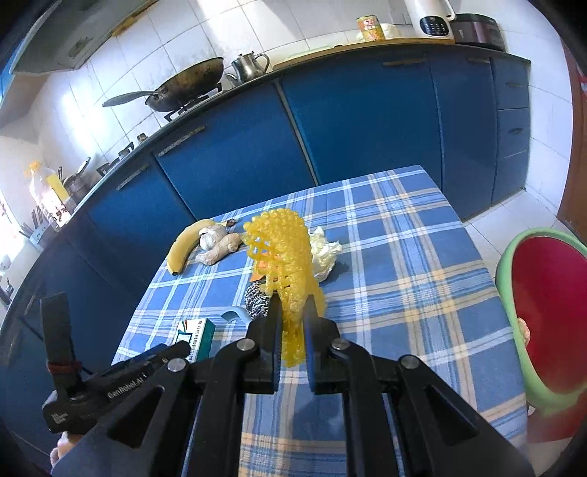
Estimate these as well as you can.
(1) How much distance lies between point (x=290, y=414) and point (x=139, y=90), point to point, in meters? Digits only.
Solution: 1.279
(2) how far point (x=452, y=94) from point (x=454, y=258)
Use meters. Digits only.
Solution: 0.671
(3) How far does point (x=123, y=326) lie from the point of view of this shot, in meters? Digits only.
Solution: 0.708
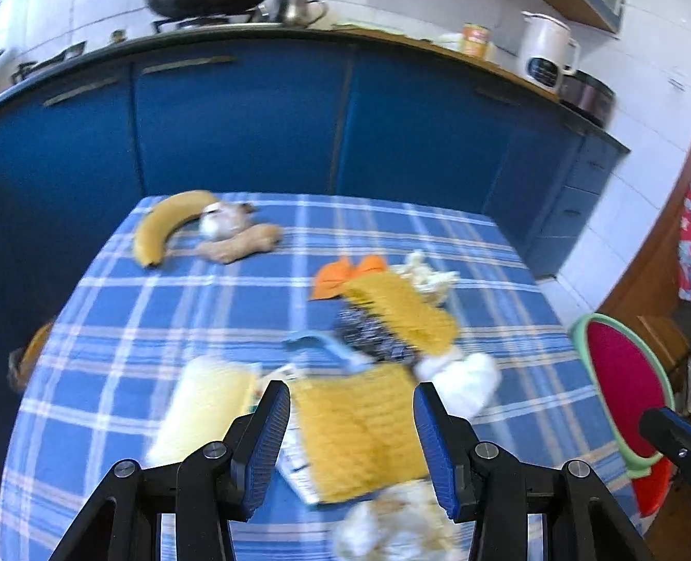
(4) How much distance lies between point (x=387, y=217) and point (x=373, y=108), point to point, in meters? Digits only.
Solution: 0.286
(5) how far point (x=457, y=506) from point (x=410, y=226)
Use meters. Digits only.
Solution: 0.382
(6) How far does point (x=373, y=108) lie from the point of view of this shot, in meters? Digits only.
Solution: 0.557
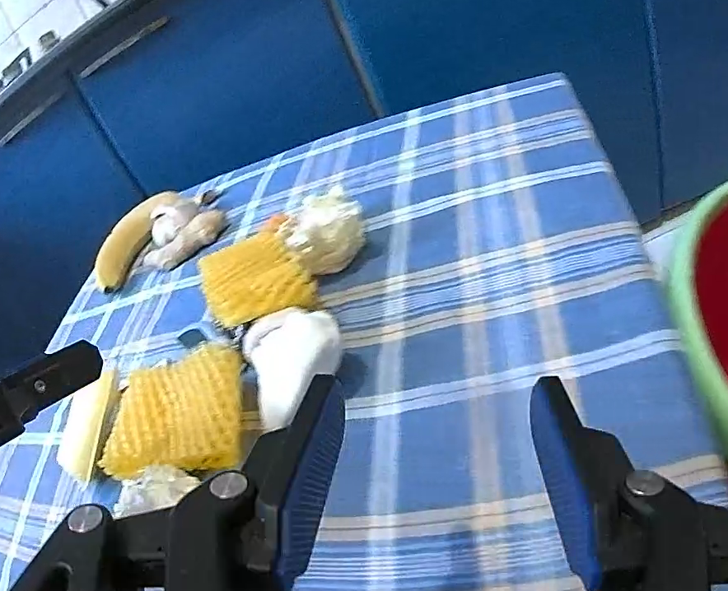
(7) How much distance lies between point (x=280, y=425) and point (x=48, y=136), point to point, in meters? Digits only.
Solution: 0.662
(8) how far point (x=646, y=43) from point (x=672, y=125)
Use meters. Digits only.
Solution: 0.184
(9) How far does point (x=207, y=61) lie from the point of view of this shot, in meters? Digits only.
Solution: 0.617
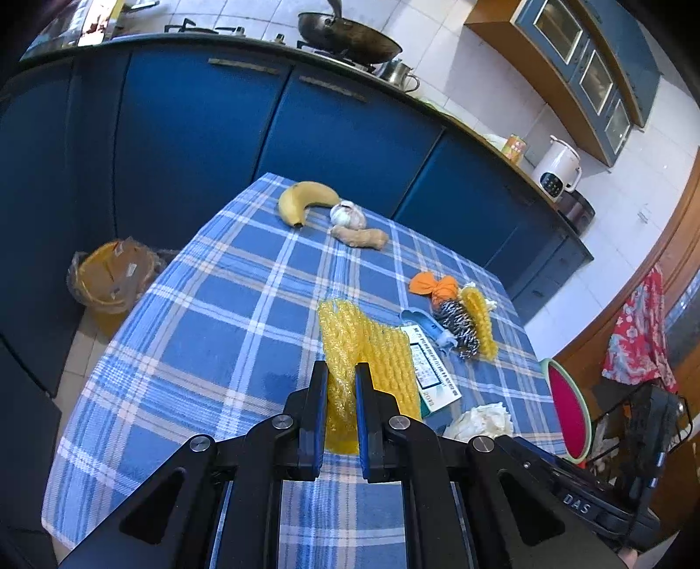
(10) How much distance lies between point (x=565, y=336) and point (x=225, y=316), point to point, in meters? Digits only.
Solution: 1.670
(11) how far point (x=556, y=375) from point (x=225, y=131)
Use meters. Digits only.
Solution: 0.912
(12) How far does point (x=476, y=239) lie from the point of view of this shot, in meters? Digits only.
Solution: 0.820
